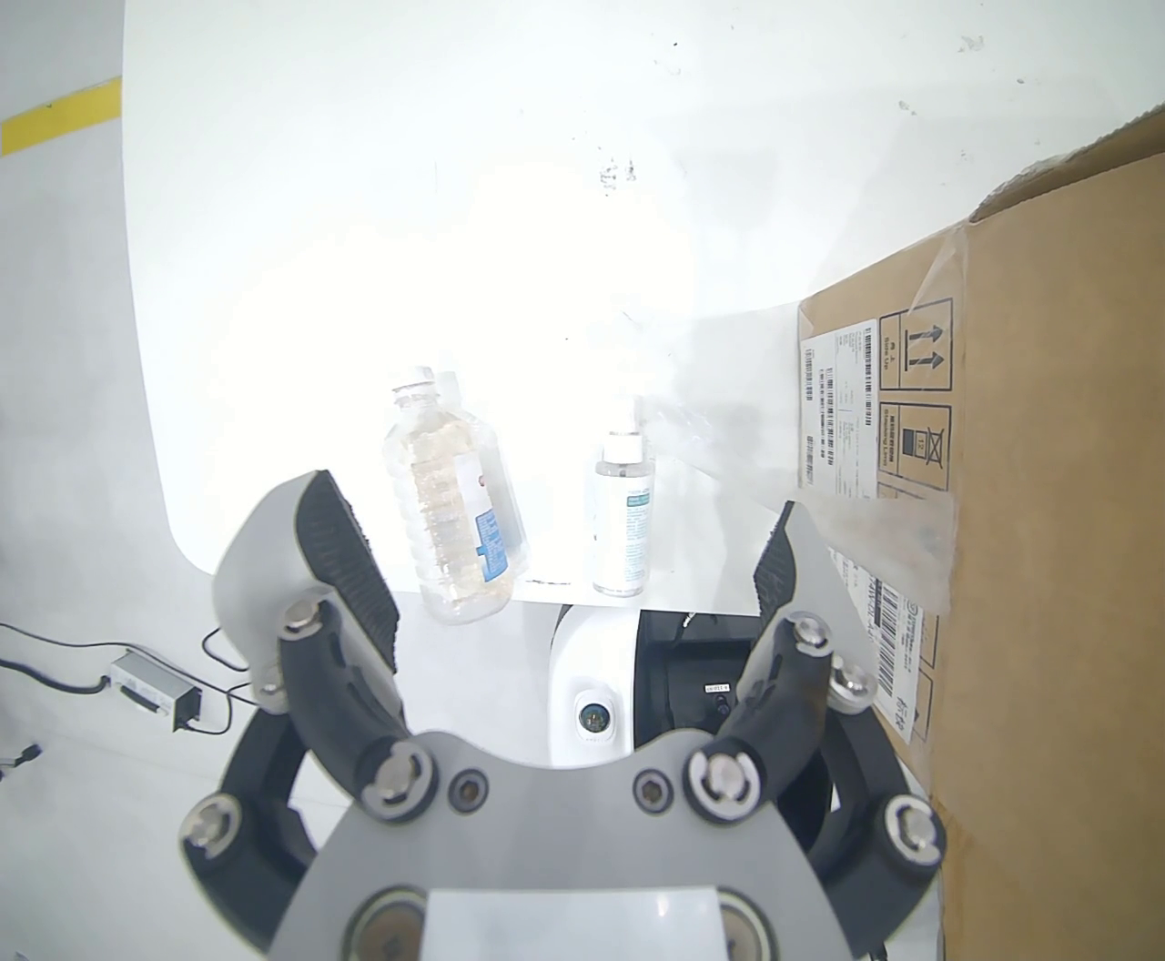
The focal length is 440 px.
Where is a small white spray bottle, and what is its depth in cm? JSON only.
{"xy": [624, 475], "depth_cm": 30.0}
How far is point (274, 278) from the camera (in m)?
0.337
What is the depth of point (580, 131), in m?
0.286
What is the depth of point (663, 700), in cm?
77.0
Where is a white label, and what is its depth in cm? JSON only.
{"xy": [839, 395], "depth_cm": 23.2}
